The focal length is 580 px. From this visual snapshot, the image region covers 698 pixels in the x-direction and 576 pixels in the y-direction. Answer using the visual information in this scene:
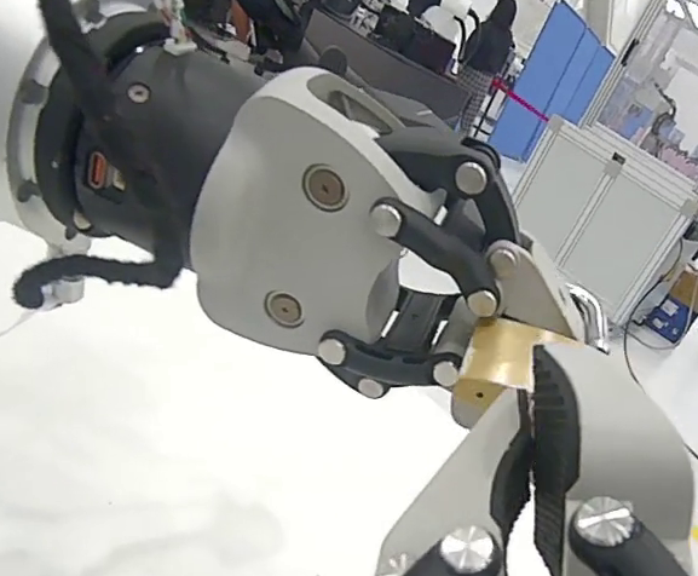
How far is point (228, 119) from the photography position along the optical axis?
0.209 metres

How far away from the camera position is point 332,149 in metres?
0.190

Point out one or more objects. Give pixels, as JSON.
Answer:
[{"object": "small brass-bodied padlock", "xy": [497, 362]}]

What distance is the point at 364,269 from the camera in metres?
0.199

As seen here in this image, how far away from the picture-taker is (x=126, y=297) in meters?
0.516

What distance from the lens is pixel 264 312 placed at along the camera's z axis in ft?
0.693

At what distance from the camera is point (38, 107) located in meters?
0.224

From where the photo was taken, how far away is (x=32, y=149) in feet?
0.749

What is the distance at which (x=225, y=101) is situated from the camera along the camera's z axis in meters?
0.212
